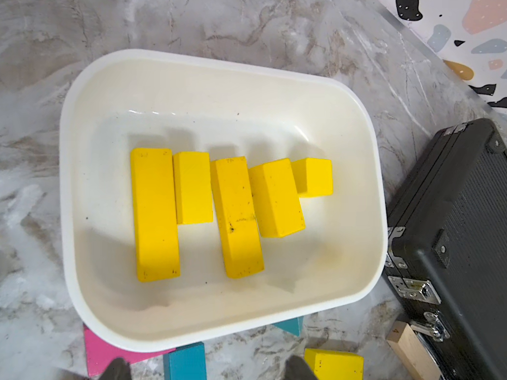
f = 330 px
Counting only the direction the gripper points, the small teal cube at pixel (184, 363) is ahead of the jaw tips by 9.4 cm.
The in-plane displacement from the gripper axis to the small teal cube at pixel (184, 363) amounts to 1.8 cm left and 12.2 cm down.
